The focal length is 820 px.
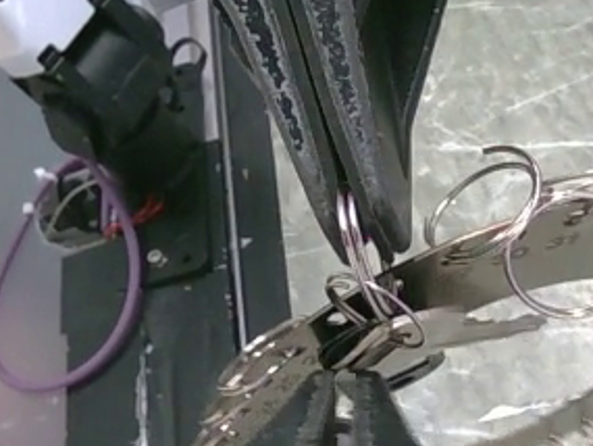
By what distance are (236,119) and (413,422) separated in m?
0.287

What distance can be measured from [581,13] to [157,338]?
0.374m

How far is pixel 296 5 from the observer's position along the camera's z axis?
12.8 cm

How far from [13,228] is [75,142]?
0.143m

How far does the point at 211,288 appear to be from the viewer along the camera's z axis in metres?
0.557

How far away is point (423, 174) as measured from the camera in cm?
55.2

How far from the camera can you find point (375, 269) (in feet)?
0.464

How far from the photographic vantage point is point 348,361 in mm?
146

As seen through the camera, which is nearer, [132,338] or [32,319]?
[132,338]

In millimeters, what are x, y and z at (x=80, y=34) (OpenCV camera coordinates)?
(-127, -111, 507)

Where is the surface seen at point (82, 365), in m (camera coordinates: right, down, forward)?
(-0.141, 0.094, 0.548)

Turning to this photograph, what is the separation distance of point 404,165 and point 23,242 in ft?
1.783

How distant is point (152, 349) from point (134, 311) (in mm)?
30

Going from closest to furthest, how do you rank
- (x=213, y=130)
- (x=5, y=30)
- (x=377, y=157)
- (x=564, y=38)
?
(x=377, y=157) < (x=5, y=30) < (x=564, y=38) < (x=213, y=130)

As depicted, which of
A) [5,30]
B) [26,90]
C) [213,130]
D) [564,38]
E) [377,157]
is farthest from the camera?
[213,130]

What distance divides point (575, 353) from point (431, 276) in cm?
34.0

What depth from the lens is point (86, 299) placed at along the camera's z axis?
58.4cm

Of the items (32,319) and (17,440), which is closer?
(17,440)

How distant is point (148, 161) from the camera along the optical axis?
58.1 centimetres

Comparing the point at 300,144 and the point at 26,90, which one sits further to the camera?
the point at 26,90

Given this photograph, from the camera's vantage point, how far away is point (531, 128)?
54.1 cm

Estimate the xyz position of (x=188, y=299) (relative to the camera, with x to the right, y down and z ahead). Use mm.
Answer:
(-72, 52, 559)

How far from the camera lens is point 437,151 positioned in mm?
558
